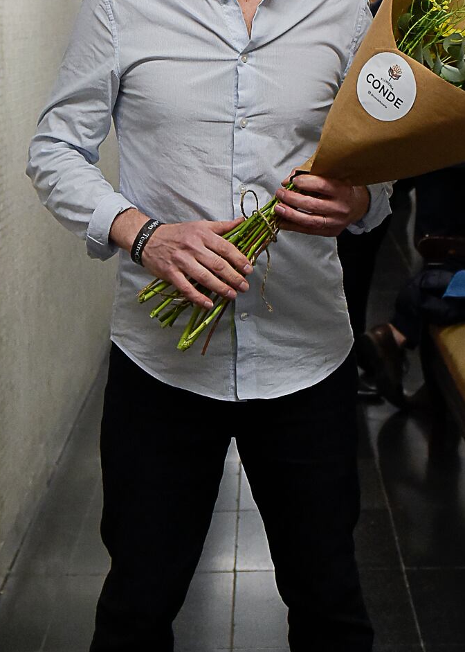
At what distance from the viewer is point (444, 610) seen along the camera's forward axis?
10.9 feet

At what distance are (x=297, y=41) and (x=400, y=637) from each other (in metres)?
1.72

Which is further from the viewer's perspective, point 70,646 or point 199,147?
point 70,646

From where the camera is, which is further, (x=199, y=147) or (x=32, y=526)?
(x=32, y=526)

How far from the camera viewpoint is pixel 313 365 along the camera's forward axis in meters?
2.05

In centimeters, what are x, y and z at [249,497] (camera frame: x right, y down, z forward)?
(5, 55, 421)

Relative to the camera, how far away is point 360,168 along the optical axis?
1855 mm

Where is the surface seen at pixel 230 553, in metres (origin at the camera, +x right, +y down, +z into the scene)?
(0.00, 0.65, 3.73)

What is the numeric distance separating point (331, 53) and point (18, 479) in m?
2.14

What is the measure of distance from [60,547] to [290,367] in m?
1.97

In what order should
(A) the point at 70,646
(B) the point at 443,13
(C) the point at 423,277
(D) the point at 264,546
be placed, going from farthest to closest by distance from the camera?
(C) the point at 423,277 > (D) the point at 264,546 > (A) the point at 70,646 > (B) the point at 443,13

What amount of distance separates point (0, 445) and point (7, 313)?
402 millimetres

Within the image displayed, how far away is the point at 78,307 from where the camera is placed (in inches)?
209

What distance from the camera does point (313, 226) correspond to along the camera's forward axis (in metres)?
1.87

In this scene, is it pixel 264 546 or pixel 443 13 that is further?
pixel 264 546

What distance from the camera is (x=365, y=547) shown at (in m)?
3.76

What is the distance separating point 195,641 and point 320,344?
1346mm

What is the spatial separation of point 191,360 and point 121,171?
0.32 metres

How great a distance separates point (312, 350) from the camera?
205 cm

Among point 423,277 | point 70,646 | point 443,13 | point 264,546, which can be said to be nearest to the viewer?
point 443,13

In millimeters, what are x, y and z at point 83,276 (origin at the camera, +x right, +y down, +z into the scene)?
(-619, -204, 5498)

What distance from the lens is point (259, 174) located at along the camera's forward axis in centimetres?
196

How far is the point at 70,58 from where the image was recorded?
1.99 m
